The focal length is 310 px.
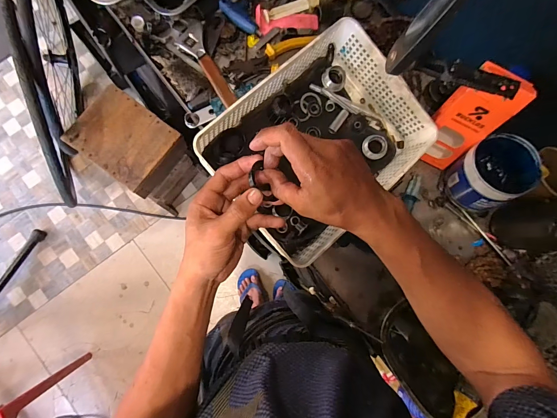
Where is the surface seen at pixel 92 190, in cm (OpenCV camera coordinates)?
(-85.8, -8.3, 138.6)

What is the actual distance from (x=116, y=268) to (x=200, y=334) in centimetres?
117.7

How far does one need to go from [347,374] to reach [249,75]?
50.3cm

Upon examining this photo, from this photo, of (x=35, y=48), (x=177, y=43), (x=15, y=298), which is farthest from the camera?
(x=15, y=298)

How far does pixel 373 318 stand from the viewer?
0.54 metres

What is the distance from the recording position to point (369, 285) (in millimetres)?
548

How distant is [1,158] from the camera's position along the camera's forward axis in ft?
4.51

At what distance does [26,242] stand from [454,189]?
1615 mm

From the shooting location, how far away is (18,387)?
1230 mm

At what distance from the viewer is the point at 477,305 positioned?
1.043 feet

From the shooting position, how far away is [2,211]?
1328mm

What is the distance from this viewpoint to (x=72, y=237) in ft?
4.39

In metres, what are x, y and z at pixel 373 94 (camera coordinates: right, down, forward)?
(0.169, -0.203, 0.557)

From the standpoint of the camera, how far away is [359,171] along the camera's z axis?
31.0 centimetres

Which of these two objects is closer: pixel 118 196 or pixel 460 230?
pixel 460 230

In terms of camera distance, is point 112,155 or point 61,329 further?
point 61,329

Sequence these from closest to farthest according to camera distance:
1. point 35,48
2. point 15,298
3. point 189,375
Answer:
point 189,375 < point 35,48 < point 15,298

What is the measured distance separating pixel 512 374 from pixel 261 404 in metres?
0.25

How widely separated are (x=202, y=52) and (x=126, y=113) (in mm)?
605

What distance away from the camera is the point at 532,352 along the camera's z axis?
0.30 m

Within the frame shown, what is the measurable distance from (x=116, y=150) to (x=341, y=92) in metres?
0.79

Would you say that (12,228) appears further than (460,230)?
Yes

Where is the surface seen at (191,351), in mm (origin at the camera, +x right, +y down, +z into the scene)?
(-102, 167, 351)
